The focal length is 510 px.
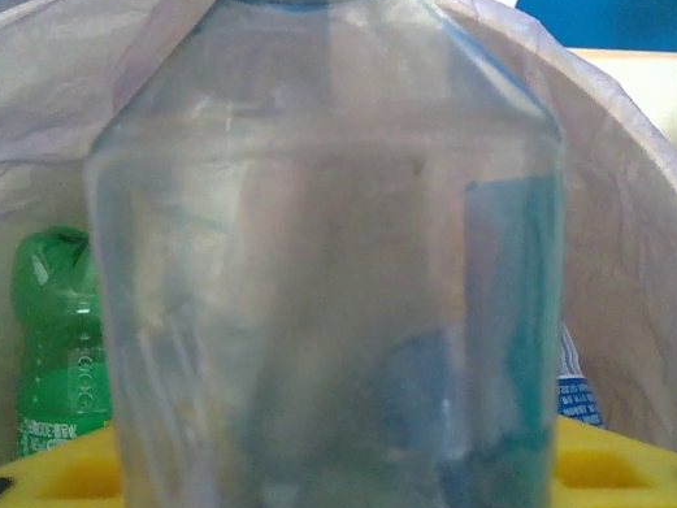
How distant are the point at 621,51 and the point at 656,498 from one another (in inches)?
15.49

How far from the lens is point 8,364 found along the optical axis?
8.49 inches

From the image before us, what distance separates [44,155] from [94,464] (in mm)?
145

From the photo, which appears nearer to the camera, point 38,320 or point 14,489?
point 14,489

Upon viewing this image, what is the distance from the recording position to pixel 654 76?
0.39 meters

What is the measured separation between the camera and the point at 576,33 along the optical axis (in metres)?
0.35

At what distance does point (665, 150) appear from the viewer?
13.5 centimetres

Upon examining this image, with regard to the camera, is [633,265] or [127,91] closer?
[633,265]

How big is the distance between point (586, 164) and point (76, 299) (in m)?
0.19

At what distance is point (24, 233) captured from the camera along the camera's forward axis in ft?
0.66

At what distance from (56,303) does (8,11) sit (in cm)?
10.5

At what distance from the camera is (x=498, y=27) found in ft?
0.49

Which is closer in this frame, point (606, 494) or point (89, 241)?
point (606, 494)

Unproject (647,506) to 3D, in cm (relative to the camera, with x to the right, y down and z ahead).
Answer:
(3.5, 2.9, 5.9)

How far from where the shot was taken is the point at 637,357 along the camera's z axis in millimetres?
155

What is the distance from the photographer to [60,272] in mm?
197

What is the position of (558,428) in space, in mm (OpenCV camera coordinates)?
(33, 26, 76)

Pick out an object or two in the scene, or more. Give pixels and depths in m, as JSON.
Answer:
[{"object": "crushed green bottle", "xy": [60, 337], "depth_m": 0.205}, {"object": "pinkish-lilac bag", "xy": [651, 220], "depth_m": 0.138}]
